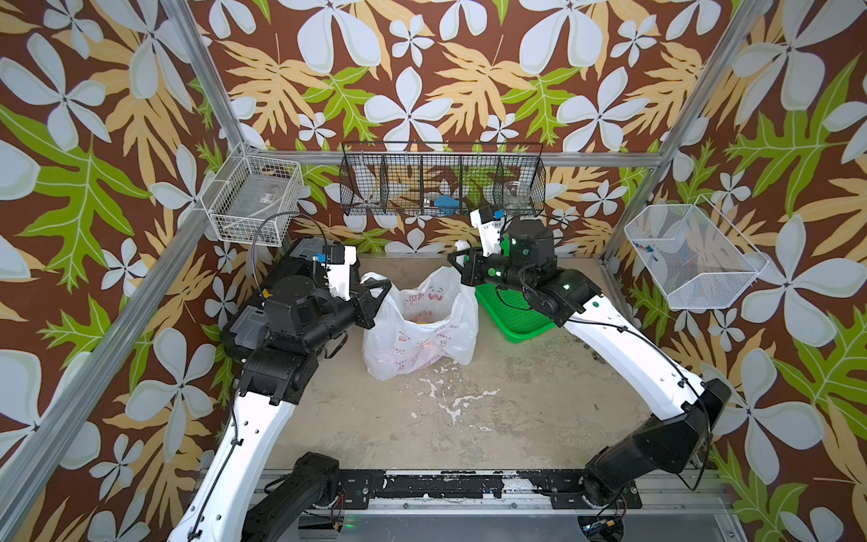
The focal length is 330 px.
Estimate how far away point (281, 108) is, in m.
0.86
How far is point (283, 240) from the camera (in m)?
0.84
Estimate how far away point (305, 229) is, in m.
1.18
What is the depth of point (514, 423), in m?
0.86
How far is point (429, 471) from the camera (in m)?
0.79
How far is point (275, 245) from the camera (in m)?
0.82
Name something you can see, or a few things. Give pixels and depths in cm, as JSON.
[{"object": "blue object in basket", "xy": [447, 205], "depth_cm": 95.9}, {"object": "black wire basket", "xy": [408, 179], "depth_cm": 99.8}, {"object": "black base rail", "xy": [565, 490], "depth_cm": 75.3}]
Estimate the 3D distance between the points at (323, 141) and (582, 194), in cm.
81.3
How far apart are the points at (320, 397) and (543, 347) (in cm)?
65.9
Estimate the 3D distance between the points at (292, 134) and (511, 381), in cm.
91.5
